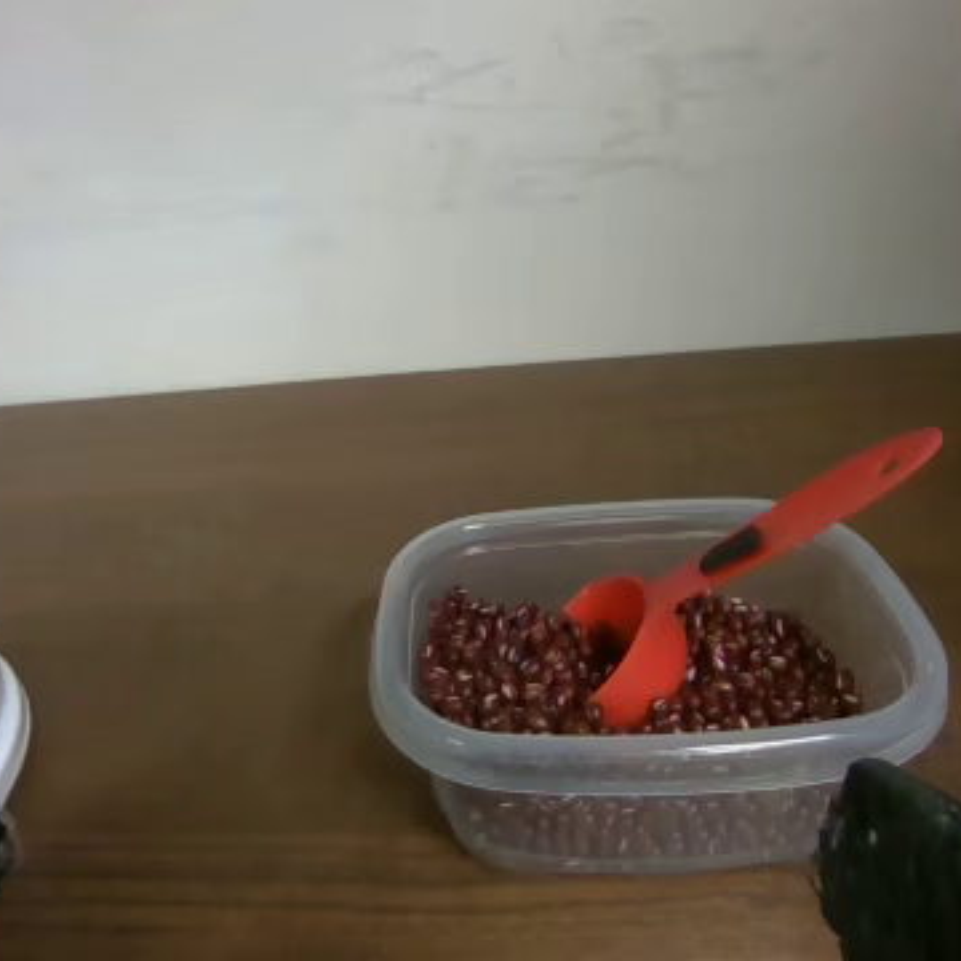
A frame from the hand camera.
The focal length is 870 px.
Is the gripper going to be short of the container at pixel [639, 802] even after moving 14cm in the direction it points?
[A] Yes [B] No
B

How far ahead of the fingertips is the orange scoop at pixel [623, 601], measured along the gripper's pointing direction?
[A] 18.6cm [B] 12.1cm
A

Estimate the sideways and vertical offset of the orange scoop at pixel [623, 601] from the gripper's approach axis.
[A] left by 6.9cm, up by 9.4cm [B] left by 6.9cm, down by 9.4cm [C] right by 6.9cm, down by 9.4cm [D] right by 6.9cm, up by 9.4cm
C

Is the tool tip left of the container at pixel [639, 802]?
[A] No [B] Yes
B

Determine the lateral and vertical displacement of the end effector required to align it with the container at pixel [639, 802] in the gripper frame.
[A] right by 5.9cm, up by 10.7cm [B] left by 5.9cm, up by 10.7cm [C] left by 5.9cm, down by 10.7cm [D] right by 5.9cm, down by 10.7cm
D

